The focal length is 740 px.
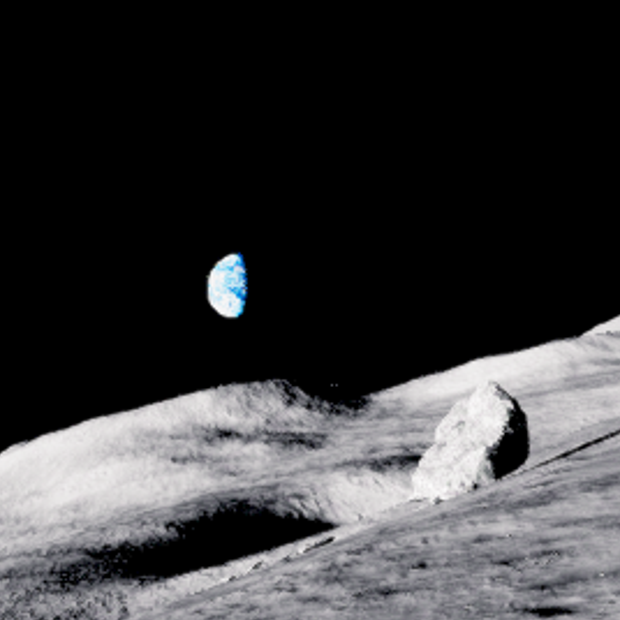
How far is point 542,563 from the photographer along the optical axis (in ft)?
31.7

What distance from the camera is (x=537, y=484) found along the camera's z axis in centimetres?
1979

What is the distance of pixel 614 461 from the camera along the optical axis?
19.2 m

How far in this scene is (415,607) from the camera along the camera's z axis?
364 inches

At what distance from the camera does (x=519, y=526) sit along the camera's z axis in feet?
43.8

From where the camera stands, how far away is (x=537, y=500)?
15558 mm
